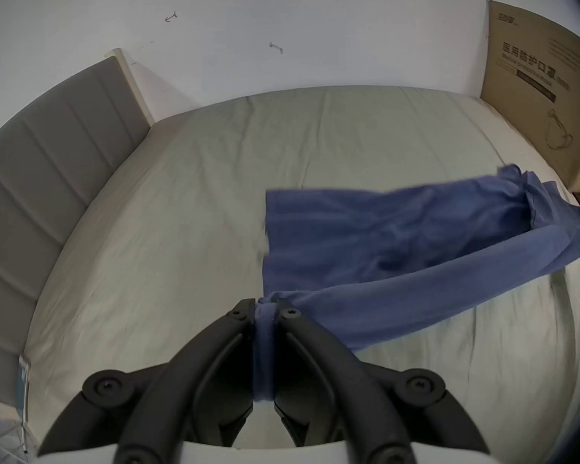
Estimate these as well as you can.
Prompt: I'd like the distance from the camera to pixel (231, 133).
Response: 50.1 centimetres.

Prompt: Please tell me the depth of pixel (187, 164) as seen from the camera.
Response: Close to 44.0 centimetres.

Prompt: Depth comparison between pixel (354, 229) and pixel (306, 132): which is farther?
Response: It's pixel (306, 132).

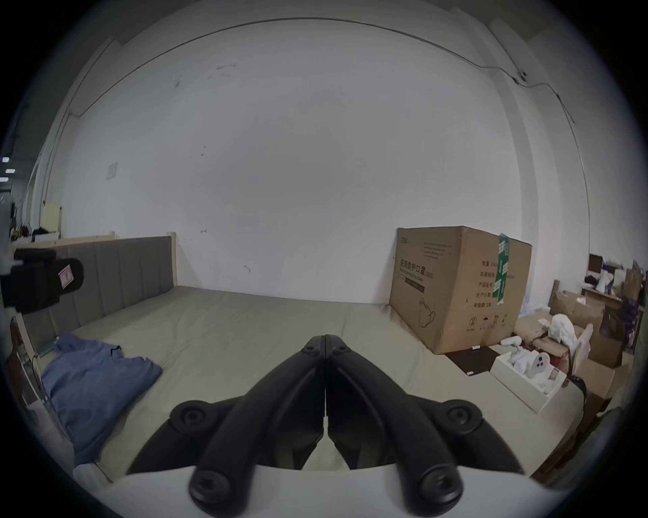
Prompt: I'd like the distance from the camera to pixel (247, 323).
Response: 76.2 centimetres.

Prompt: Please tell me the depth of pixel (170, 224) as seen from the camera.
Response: Close to 108.3 centimetres.

